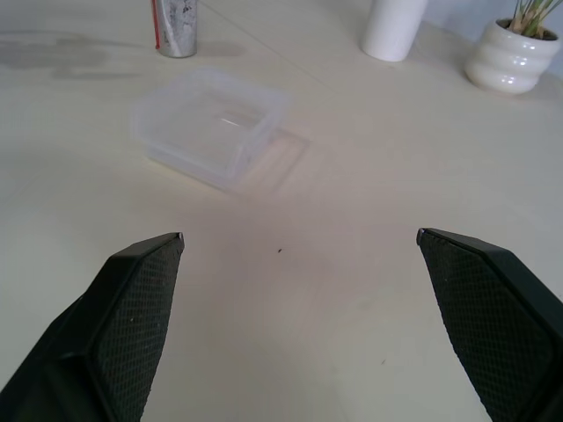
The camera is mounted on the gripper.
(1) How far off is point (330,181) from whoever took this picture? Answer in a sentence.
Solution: The depth is 32.0 centimeters.
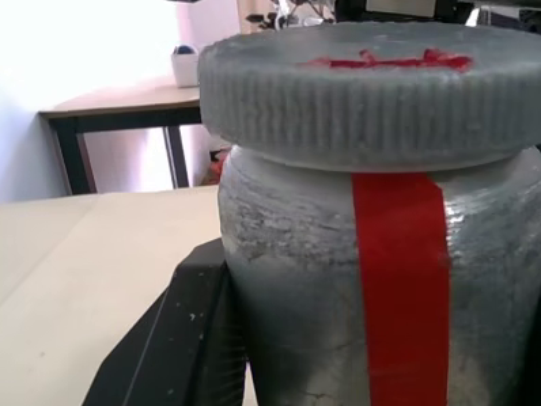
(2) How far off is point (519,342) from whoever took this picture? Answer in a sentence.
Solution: The depth is 6.7 centimeters.
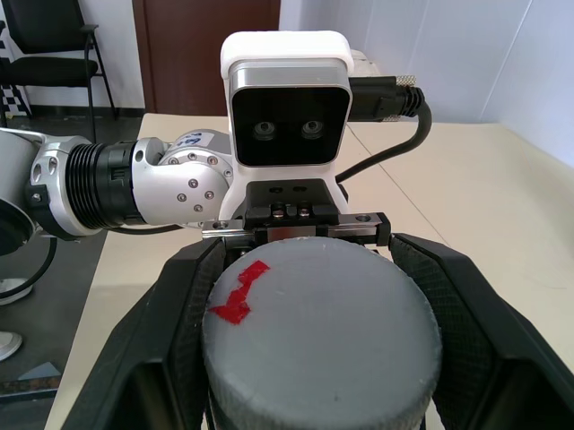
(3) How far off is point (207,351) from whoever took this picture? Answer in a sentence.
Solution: The depth is 6.8 centimeters.
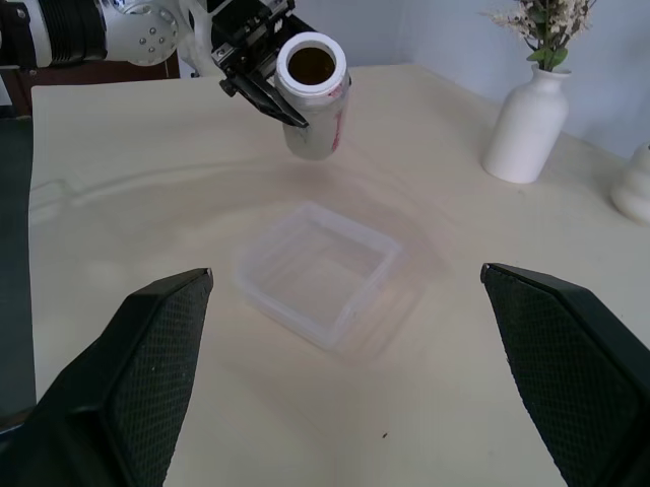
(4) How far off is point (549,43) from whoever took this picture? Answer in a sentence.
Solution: The depth is 45.4 centimeters.
